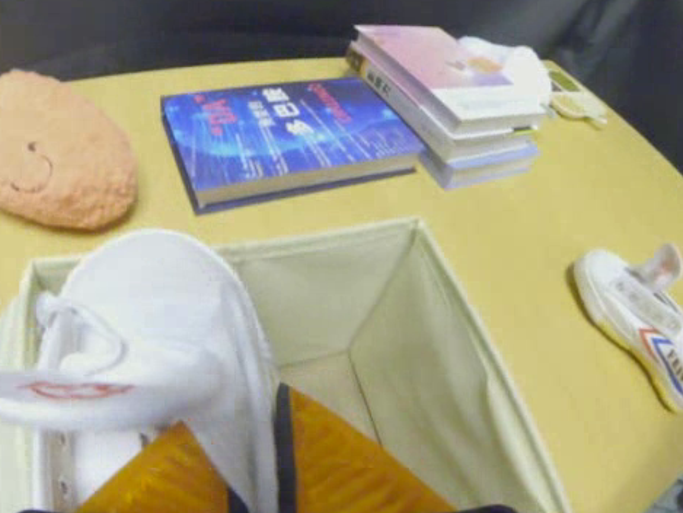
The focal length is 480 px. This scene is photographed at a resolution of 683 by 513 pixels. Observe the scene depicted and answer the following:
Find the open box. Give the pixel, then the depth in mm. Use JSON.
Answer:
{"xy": [411, 318], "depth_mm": 261}

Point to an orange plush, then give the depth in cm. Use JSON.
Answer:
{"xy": [47, 149], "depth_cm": 31.5}

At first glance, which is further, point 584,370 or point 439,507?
point 584,370

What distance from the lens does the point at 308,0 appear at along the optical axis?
26.29 inches

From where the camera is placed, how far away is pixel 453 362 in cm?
22.7

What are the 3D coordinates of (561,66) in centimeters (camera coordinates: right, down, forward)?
(57.3, -52.2, 102.3)

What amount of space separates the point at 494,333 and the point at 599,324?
0.428ft

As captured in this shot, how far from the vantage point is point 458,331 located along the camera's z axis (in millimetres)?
223

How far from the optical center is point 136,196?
1.345 ft

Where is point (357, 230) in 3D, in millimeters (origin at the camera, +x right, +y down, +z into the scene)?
(8, -14, 236)

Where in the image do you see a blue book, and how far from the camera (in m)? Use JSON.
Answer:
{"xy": [287, 137], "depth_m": 0.460}

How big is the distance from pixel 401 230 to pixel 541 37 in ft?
3.23

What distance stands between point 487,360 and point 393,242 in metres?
0.09

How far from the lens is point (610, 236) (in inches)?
21.41

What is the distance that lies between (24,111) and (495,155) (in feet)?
1.64

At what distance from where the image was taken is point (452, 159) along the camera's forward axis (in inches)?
20.14

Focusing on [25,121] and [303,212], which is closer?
[25,121]

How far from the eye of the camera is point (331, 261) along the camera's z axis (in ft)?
0.80

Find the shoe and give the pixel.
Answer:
(165,331)

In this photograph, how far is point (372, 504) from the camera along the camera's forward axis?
87 mm

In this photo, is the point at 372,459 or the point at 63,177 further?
the point at 63,177

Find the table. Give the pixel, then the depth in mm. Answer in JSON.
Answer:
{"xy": [565, 209], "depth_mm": 561}
